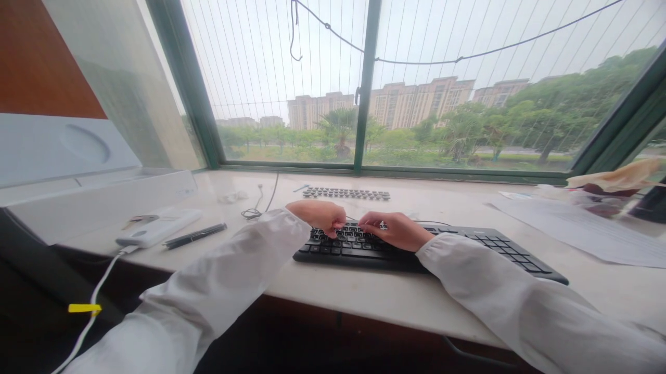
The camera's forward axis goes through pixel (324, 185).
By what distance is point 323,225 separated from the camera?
0.948ft

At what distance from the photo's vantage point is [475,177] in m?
0.781

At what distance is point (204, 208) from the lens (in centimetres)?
48.9

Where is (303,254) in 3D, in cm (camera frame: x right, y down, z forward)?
(-3.8, 16.6, 29.4)

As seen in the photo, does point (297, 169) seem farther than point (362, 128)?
Yes

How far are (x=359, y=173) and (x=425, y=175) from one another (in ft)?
1.084

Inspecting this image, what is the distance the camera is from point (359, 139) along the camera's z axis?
2.501 ft

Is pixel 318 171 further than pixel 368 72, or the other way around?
pixel 318 171

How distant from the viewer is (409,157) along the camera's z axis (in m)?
5.199

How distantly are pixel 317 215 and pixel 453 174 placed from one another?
2.762 feet

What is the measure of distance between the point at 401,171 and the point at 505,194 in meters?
0.389

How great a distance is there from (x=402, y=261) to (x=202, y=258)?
0.302 meters

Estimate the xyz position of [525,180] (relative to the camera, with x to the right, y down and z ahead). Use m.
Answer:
(0.926, -0.034, 0.737)

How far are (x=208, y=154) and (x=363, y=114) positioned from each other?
97.9 centimetres

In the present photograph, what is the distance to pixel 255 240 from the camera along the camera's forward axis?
0.220 meters

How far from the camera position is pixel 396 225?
0.283 meters

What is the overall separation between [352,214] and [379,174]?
48.8cm

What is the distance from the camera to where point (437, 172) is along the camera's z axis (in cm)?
79.0

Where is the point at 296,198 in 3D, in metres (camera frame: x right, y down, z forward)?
(-0.101, 0.057, 0.581)

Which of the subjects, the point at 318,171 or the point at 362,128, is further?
the point at 318,171

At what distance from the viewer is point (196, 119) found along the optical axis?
916 mm
